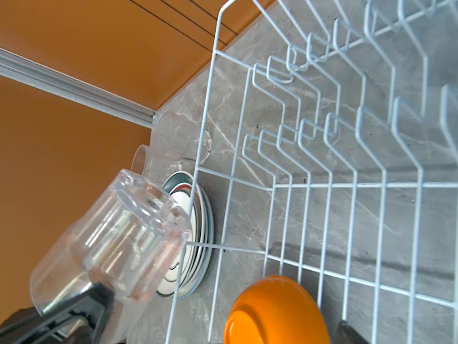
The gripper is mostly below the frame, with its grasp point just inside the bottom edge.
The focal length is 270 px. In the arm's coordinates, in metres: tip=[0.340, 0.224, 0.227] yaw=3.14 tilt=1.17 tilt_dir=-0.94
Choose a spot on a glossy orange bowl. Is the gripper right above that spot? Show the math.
Glossy orange bowl: at (276, 330)
Spot straight below the gripper: (428, 315)
Offset right in the picture ≈ -0.095 m
Offset up in the picture ≈ -0.012 m
Picture right, in the arm's axes = (cos(yaw), sin(yaw)) = (cos(3.14), sin(3.14)) = (-1.000, 0.002)
Picture up, in the arm's axes = (-sin(yaw), cos(yaw)) = (-0.002, -1.000)
Move = offset right × picture right + offset up × picture up = -0.095 × (-1.000, 0.002) + (-0.012) × (-0.002, -1.000) = (0.095, 0.012) m
Target = tip + move = (0.340, 0.224) + (0.095, 0.012) = (0.435, 0.236) m
Distance to move = √(0.095² + 0.012²) = 0.096 m
Lined up (within 0.02 m)? 0.096 ≥ 0.02, so no
